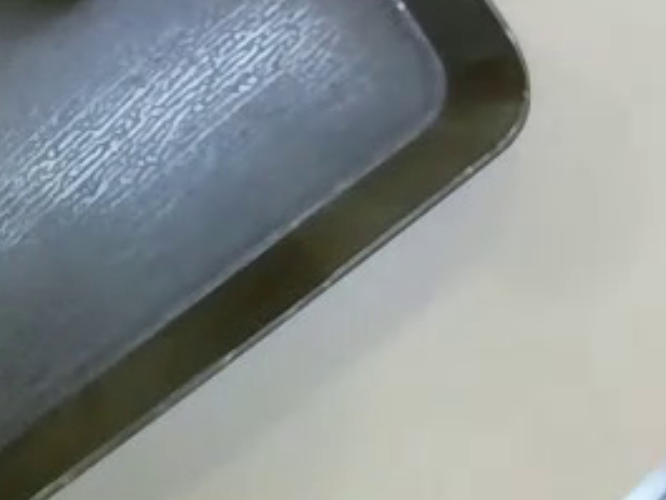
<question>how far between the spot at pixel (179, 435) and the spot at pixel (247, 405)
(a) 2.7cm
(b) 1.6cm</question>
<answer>a</answer>
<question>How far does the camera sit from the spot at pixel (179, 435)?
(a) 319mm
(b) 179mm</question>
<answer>a</answer>
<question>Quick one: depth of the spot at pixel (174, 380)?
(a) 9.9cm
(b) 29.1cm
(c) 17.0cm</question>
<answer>b</answer>
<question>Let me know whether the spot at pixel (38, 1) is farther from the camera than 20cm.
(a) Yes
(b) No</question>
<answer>a</answer>
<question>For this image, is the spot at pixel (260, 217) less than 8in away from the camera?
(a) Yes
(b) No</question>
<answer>b</answer>
